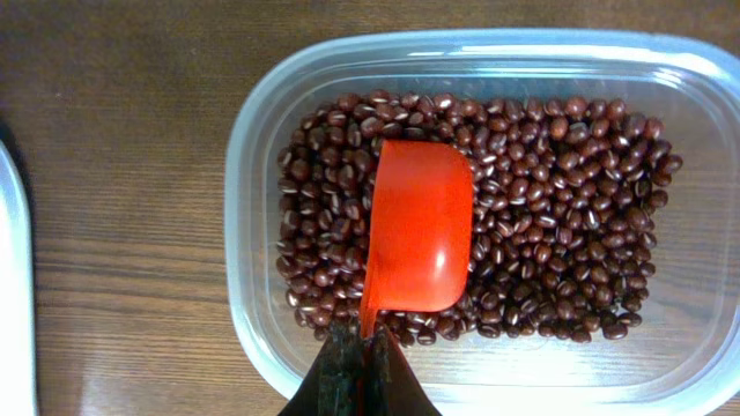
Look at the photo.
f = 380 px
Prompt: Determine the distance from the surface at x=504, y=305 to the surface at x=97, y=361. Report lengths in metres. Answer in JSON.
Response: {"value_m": 0.208}

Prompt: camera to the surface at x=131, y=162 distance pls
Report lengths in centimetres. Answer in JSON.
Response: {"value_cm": 18.9}

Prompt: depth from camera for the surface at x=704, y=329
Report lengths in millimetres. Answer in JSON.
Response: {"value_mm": 181}

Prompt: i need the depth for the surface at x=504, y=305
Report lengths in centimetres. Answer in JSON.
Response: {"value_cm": 14.7}

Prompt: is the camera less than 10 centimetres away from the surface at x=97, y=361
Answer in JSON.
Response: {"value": false}

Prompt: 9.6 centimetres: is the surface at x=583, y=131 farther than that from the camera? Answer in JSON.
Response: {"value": true}

